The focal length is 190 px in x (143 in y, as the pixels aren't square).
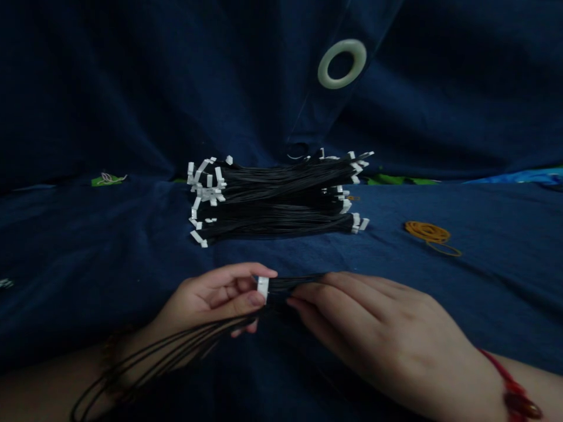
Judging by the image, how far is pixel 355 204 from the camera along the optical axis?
1.485 ft

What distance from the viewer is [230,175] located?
0.989 feet

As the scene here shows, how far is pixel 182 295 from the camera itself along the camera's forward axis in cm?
14.2

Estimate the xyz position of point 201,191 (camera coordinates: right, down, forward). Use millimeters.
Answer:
(-147, -50, 322)

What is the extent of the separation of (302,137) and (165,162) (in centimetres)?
31.3

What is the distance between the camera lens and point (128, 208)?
1.052 feet

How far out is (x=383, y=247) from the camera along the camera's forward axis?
0.34 metres

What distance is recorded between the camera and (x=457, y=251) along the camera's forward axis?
0.35m

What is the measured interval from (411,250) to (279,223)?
0.21m

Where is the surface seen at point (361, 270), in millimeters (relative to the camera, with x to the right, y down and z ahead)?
(106, 109, 286)

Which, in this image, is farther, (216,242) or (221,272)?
(216,242)

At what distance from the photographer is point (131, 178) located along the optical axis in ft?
1.34

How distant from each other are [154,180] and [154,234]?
233 mm

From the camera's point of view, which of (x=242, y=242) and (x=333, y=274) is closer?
(x=333, y=274)

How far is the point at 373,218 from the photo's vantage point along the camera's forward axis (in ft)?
1.36

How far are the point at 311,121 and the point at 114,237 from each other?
464 millimetres

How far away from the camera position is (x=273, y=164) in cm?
45.9

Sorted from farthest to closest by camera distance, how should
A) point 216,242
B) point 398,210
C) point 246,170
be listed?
point 398,210 → point 246,170 → point 216,242

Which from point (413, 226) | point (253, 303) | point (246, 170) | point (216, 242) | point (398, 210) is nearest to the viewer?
point (253, 303)

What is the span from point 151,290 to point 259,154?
1.296 feet

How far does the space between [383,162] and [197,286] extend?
55.1cm

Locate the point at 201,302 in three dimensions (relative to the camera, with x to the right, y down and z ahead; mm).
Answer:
(-66, 102, 143)

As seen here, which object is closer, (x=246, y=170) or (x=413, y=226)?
(x=246, y=170)
